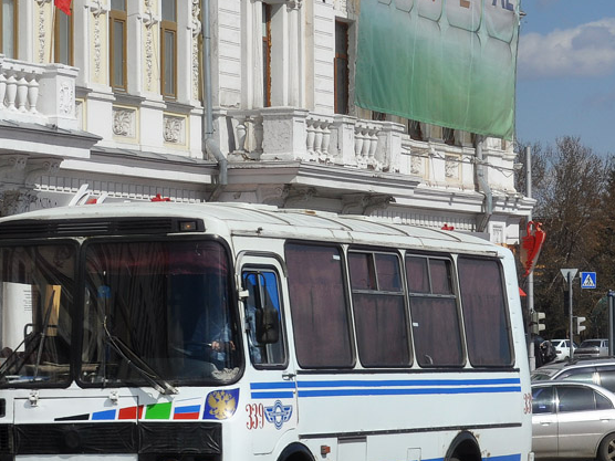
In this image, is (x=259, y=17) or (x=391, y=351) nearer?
(x=391, y=351)

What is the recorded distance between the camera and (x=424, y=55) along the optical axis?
39.8 meters

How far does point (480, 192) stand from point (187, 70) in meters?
11.9

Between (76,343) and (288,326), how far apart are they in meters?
1.62

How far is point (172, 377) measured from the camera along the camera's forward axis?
13.8 metres

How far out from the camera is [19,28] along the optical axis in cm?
2942

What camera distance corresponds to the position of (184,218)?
46.3 feet

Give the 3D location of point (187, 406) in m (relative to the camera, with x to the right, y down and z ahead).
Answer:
(-0.85, 1.25, 13.73)

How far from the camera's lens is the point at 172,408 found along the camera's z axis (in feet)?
45.1

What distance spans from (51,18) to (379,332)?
602 inches

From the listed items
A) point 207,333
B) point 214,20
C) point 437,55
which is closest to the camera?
point 207,333

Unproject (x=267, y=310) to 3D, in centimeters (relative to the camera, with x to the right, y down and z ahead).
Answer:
(-30, 59, 1424)

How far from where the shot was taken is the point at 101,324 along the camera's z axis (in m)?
14.1

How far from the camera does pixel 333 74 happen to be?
38.2 m

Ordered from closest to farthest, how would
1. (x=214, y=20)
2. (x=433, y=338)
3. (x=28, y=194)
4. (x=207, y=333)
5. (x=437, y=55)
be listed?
1. (x=207, y=333)
2. (x=433, y=338)
3. (x=28, y=194)
4. (x=214, y=20)
5. (x=437, y=55)

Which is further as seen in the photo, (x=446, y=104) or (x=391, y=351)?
(x=446, y=104)

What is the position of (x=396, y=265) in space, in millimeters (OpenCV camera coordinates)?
(762, 303, 16549)

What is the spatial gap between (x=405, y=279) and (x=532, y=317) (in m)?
8.77

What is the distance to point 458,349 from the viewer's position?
57.1 ft

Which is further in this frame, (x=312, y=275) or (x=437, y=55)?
(x=437, y=55)

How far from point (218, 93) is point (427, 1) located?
24.2ft

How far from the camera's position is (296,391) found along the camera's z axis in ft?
47.8

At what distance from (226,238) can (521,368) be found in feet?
17.9
